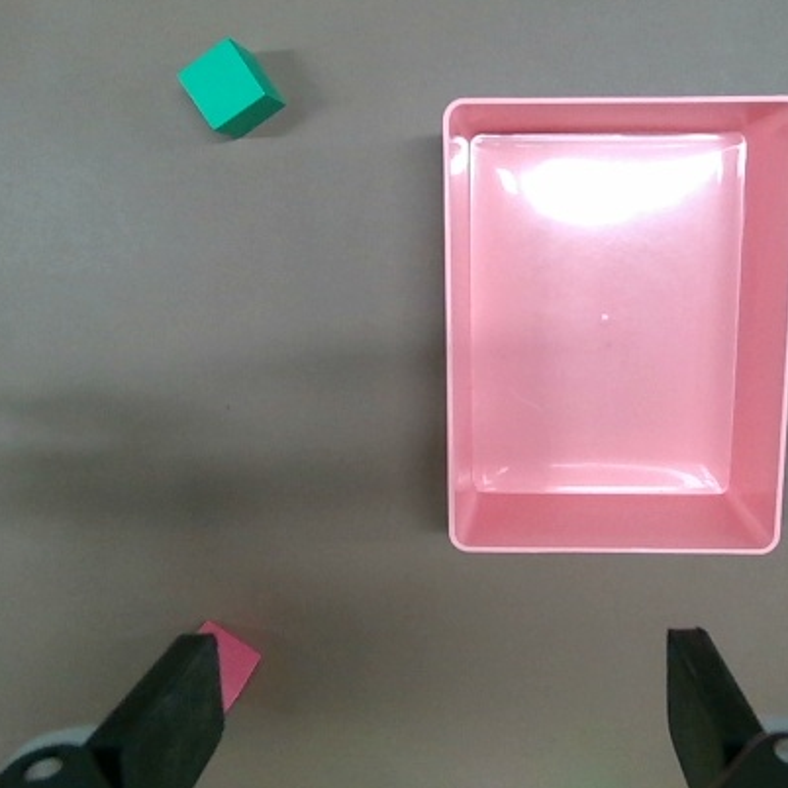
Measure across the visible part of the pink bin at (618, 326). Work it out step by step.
Actual span ≈ 32.8 cm
Edge pixels: (624, 98), (624, 551)
Apparent span = 551 - 98 = 453 px
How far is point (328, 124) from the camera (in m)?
0.61
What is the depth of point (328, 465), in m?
0.67
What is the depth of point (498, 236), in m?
0.62
